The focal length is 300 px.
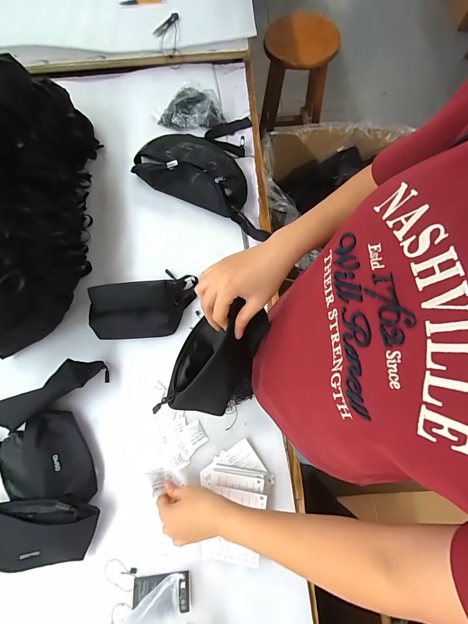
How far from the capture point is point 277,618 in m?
0.511

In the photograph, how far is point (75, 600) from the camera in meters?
0.538

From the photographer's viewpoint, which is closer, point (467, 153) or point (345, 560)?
point (467, 153)

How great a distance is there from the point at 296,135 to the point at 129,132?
545mm

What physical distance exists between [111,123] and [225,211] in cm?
40.0

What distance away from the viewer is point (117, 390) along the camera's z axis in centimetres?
60.9

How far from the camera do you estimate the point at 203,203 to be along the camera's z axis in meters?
0.675

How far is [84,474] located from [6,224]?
444 millimetres

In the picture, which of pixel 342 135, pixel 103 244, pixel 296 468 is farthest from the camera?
pixel 342 135

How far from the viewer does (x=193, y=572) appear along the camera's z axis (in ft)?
1.728

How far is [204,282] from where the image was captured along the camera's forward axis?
0.387m

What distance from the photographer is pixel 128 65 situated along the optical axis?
30.92 inches

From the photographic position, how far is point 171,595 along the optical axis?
476 millimetres

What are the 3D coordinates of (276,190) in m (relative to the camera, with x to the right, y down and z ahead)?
(0.133, -0.375, 0.901)

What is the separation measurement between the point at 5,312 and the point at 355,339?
52.0cm

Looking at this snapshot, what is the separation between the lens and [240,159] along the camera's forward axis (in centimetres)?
72.8

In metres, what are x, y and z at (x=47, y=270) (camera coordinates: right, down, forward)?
(-0.337, -0.077, 0.557)

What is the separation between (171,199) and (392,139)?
2.609ft

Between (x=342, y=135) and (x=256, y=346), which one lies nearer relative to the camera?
(x=256, y=346)

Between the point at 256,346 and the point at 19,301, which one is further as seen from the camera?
the point at 19,301

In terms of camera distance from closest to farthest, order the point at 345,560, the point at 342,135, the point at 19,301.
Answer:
1. the point at 345,560
2. the point at 19,301
3. the point at 342,135

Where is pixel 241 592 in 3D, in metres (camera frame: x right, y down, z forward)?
(0.015, 0.463, 0.525)

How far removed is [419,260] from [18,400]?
0.627 meters
